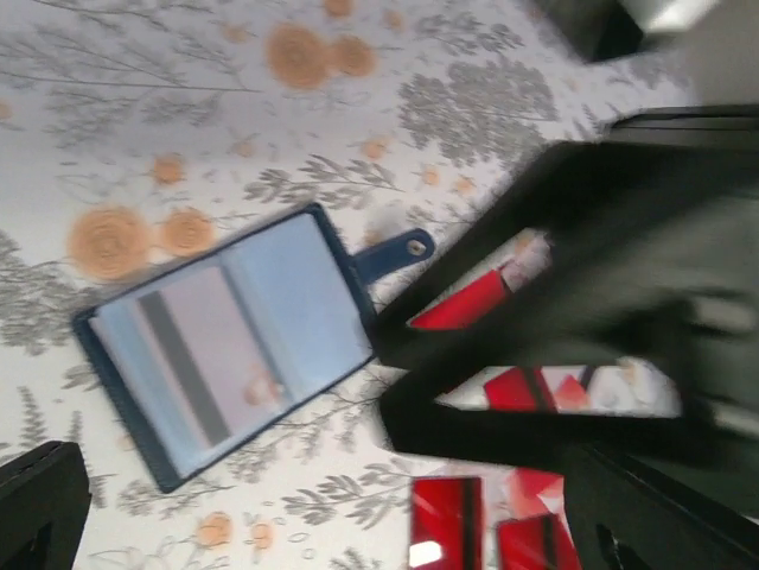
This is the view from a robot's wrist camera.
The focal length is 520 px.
Viewed through the wrist-mounted camera, the red VIP card at (446, 498) is displaced vertically from the gripper's boresight by 19.0 cm down.
With the gripper as reference, the red VIP card at (446, 498) sits to the right.
Measured along the approach axis, the fingertips are short of the red VIP card at (446, 498) by 16.8 cm.
